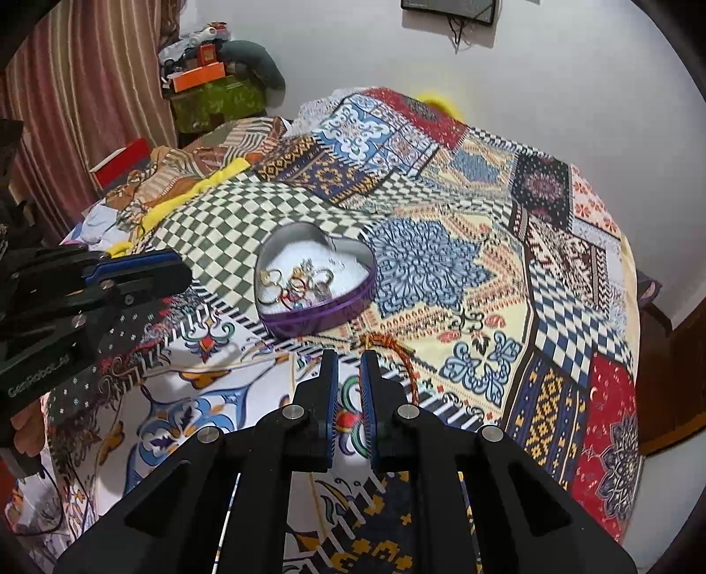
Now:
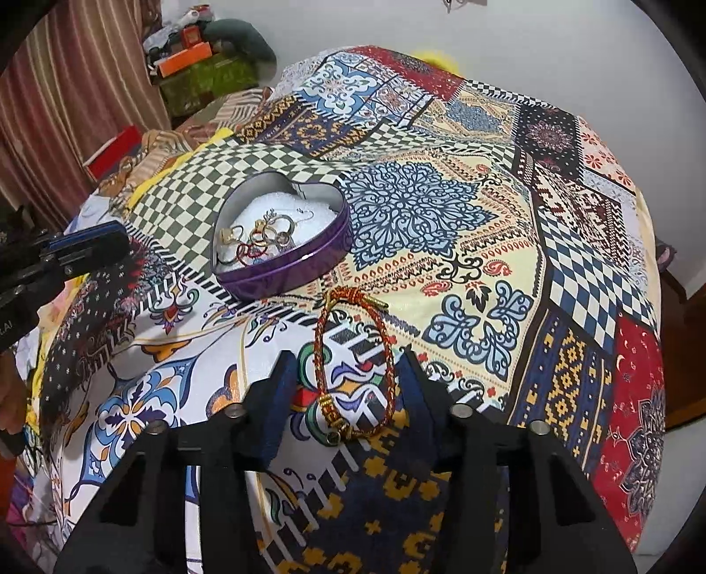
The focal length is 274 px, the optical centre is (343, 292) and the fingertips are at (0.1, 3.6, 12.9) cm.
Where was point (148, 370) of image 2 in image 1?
[191, 396]
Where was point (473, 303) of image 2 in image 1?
[476, 349]
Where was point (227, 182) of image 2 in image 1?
[255, 221]
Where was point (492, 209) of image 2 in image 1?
[492, 269]
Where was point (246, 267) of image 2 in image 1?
[290, 310]
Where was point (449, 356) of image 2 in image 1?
[459, 388]
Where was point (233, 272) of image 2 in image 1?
[277, 314]
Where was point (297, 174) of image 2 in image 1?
[323, 222]
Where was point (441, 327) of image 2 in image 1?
[452, 366]
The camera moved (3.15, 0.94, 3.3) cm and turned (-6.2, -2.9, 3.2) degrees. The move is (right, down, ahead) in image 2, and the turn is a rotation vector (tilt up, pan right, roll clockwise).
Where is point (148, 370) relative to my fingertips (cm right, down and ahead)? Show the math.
Same point in image 1: (191, 396)
Lens distortion: too large to triangulate
Depth ≈ 14.2 cm
Right of the camera ≈ -12.9 cm
Down from the camera ≈ 5.2 cm
Offset = (right, down, depth) − fingertips = (-12.9, 5.2, 14.2) − (0.1, 3.6, 12.9) = (-13.0, 1.6, 1.3) cm
Between the fingers? no
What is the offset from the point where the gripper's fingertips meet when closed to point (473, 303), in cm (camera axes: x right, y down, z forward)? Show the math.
Same point in image 1: (476, 349)
Lens distortion: too large to triangulate
Depth ≈ 12.8 cm
Right of the camera ≈ 6.6 cm
Down from the camera ≈ 0.6 cm
Offset = (right, down, depth) − fingertips = (6.6, 0.6, 12.8) − (0.1, 3.6, 12.9) = (6.5, -3.0, -0.1) cm
Between the fingers? no
